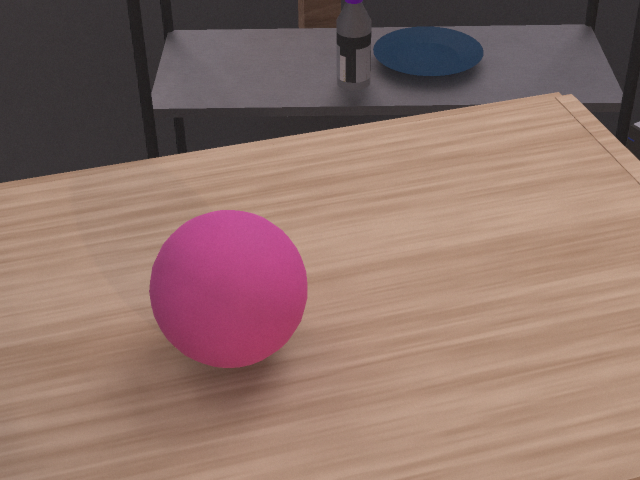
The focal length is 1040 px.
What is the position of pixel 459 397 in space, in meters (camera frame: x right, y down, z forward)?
(0.035, 0.039, 0.259)

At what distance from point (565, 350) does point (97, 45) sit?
247.0 cm

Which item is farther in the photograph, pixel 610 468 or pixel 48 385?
pixel 48 385

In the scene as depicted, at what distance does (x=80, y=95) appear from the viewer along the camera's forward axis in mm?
2399

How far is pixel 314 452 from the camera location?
0.245 m

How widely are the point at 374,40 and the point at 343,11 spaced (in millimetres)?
225

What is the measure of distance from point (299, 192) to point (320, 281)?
0.046 m

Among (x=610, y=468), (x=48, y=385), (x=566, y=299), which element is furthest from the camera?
(x=566, y=299)

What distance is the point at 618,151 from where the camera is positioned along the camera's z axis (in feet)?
1.144

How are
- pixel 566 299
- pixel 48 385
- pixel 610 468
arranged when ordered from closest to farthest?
1. pixel 610 468
2. pixel 48 385
3. pixel 566 299

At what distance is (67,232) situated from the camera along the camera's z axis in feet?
1.042

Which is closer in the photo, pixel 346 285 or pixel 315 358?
pixel 315 358

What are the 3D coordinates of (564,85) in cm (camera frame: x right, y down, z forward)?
(41.8, -26.4, 177.9)

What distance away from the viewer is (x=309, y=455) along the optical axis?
0.245 meters

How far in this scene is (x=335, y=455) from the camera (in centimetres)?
24.4

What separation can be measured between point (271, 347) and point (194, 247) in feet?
0.102

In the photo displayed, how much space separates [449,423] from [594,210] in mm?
104

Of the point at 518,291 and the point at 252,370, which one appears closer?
the point at 252,370

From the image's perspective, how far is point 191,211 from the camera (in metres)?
0.325

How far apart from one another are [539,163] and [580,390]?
0.346 feet

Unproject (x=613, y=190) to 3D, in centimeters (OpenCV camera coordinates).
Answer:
(9.3, -1.6, 33.1)

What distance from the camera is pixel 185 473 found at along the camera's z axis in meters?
0.241

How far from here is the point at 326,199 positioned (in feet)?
1.081
